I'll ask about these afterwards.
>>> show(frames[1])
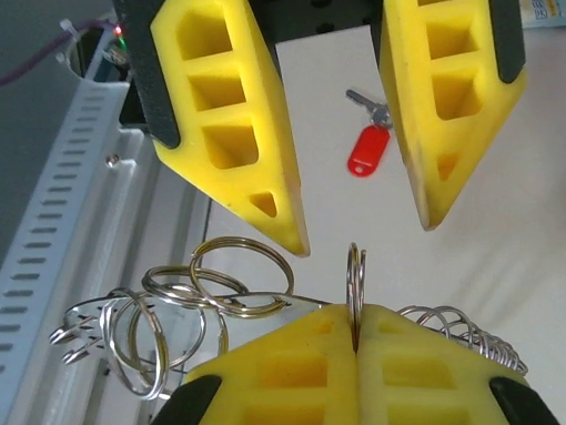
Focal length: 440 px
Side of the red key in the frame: right.
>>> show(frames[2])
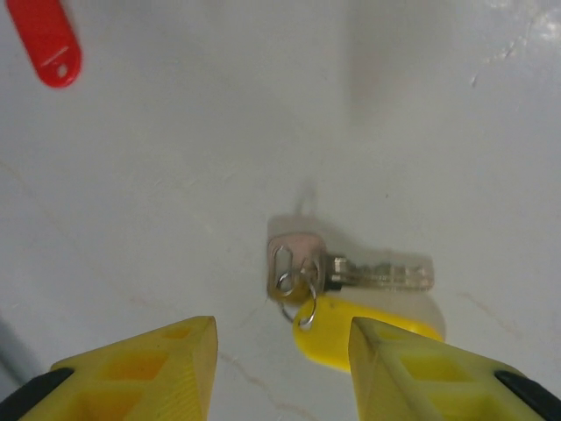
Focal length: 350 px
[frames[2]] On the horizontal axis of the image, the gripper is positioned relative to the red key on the right.
